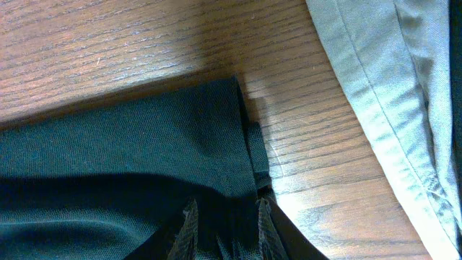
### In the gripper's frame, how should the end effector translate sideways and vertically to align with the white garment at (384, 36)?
It's 73 millimetres right and 65 millimetres up in the gripper's frame.

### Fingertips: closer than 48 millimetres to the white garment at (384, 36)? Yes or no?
no

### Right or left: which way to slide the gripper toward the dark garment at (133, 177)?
Left, as far as I can tell.

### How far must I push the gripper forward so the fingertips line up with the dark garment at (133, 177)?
About 39 millimetres, forward only.

